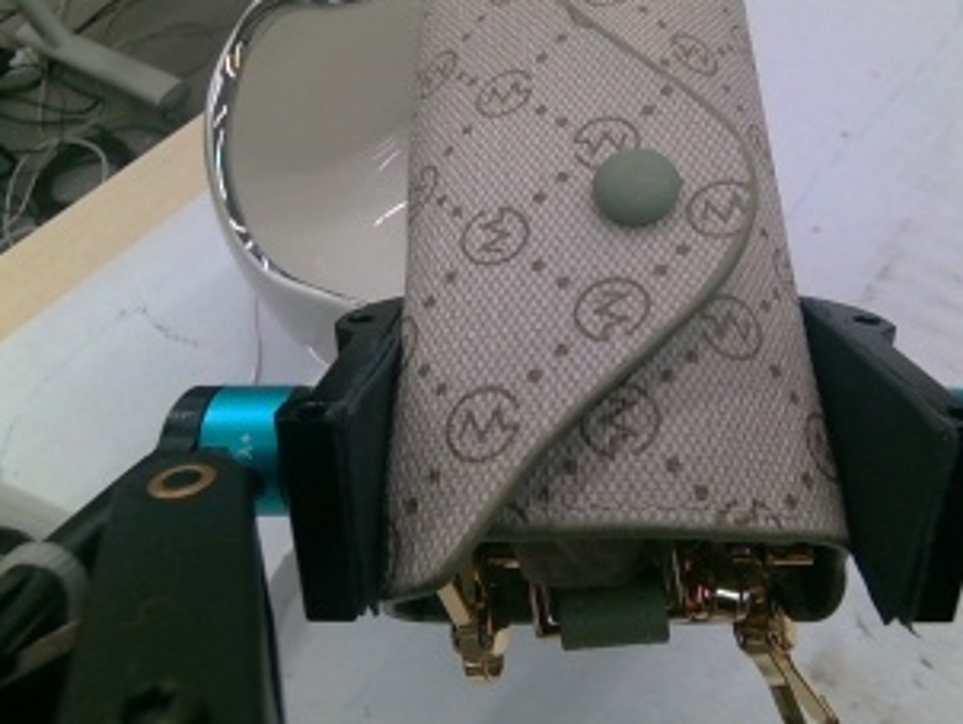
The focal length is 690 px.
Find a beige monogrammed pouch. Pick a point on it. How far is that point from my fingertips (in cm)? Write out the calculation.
Where the fingertips would meet: pixel (604, 387), depth ≈ 11.4 cm
Beige monogrammed pouch: pixel (607, 416), depth ≈ 7.0 cm
Forward = object depth − fingertip depth = 7.0 − 11.4 = -4.4 cm
Right of the fingertips ≈ -0.3 cm
Down from the fingertips ≈ 0.0 cm
Total distance = √(forward² + right² + down²) = √((-4.4)² + (-0.3)² + 0.0²) = 4.4 cm
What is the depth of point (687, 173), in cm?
7.9
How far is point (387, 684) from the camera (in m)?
0.19
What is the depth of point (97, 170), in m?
1.23
